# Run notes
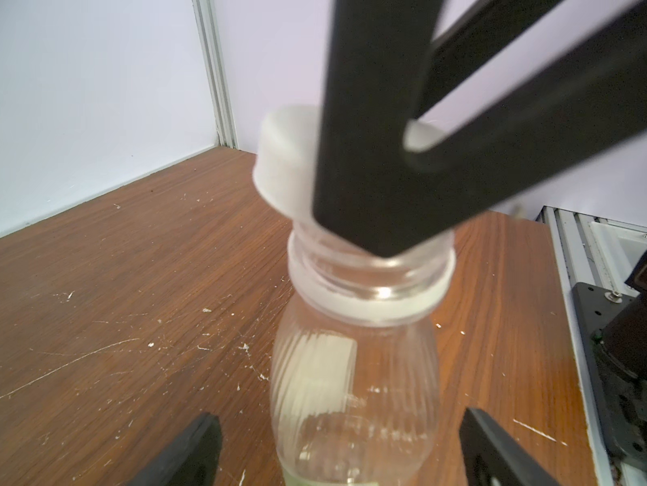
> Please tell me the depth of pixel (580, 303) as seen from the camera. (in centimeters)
~30.0 centimeters.
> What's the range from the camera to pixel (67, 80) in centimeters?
~44.1 centimeters.
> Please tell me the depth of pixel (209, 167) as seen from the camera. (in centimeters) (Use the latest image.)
~59.6 centimeters.
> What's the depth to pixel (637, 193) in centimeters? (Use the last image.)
~41.4 centimeters.
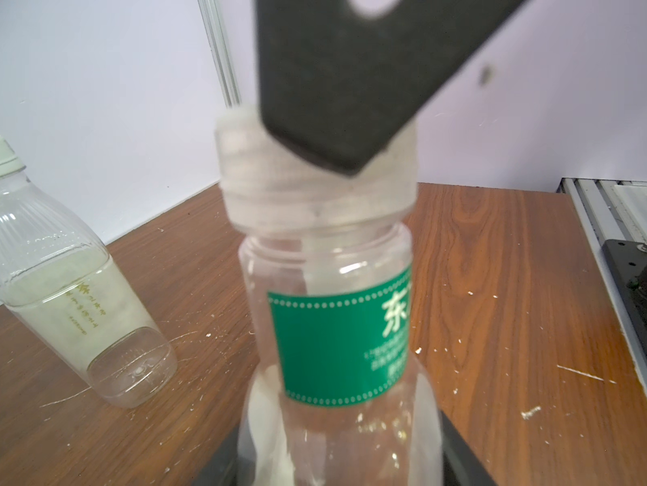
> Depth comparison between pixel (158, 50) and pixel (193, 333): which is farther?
Pixel (158, 50).
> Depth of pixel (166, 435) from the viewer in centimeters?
~20.9 centimeters.
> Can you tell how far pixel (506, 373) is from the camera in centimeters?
~22.0 centimeters.
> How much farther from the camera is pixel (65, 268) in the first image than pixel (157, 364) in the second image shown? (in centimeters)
10.1 centimeters.
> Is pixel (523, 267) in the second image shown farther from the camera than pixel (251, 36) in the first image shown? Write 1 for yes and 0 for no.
0
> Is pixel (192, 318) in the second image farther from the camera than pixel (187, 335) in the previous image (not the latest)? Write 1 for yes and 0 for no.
1
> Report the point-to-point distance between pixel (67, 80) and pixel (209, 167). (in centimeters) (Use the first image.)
~22.9 centimeters.
